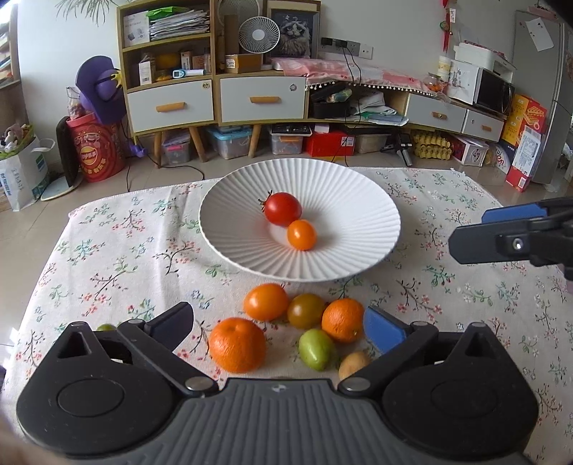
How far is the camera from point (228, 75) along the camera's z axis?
898mm

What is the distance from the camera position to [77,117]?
2.900 feet

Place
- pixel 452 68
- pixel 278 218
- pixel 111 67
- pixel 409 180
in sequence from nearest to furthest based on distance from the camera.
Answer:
pixel 278 218 < pixel 409 180 < pixel 111 67 < pixel 452 68

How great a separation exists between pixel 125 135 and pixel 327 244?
49.13 inches

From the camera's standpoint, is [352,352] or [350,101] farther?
[350,101]

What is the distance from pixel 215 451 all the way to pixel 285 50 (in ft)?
4.697

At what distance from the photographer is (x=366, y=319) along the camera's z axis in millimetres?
133

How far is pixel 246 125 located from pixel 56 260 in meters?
1.094

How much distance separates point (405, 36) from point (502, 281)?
1563mm

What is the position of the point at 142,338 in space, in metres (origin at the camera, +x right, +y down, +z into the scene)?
(-0.047, 0.033, 0.080)

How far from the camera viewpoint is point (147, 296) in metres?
0.235

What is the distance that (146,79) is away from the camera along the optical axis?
84.4 centimetres

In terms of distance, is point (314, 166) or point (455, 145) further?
point (455, 145)

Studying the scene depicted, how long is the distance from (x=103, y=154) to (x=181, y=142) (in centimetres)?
39.9

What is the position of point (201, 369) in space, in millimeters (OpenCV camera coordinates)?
(-60, 98, 188)

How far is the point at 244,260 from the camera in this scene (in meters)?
0.226

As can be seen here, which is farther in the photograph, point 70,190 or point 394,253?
point 70,190

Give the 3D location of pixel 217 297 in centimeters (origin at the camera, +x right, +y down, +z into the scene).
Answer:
(-5.6, 4.9, 24.0)

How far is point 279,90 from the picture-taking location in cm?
98.9

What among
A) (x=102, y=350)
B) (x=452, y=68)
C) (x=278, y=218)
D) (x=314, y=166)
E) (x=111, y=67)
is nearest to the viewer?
(x=102, y=350)

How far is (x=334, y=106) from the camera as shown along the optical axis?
1067mm

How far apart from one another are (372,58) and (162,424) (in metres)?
1.658

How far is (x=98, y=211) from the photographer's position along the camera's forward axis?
1.106 ft
